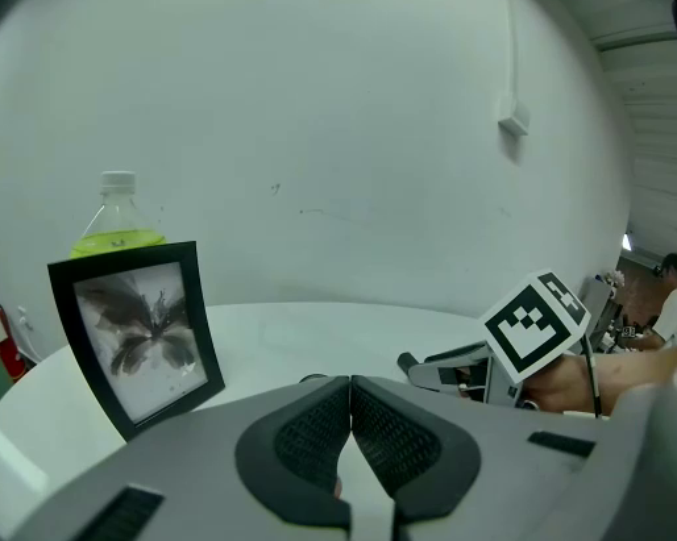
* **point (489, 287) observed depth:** 53.0cm
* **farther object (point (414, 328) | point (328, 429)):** Point (414, 328)
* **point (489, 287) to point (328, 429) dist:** 65.8cm
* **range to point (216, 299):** 41.5cm
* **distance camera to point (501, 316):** 13.5cm
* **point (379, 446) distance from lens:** 7.2cm
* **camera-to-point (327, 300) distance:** 45.9cm
